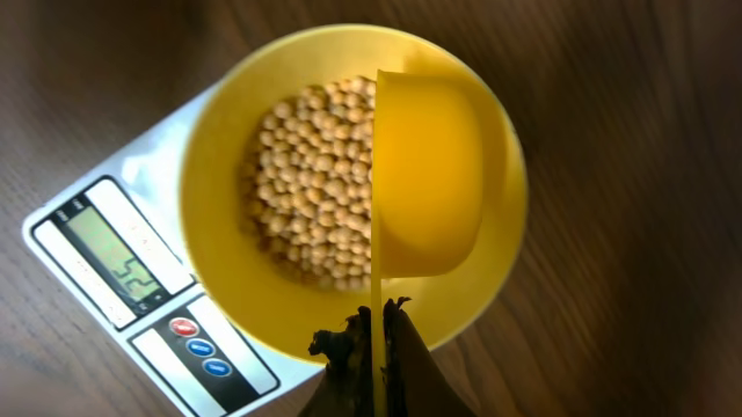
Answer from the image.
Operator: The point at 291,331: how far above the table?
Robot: Its height is 73 millimetres.
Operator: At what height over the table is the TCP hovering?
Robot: The tips are 123 millimetres up.
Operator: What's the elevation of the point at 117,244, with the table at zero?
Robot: Its height is 19 millimetres.
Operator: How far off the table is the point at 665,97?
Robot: Its height is 0 millimetres.
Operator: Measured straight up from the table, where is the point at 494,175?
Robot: It's 79 millimetres up.
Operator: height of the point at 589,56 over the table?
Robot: It's 0 millimetres up.
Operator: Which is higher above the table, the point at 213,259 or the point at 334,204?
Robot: It's the point at 213,259.
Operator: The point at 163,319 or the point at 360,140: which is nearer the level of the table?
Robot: It's the point at 163,319.
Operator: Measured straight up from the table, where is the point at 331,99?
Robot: Its height is 49 millimetres.
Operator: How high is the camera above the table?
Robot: It's 208 millimetres up.
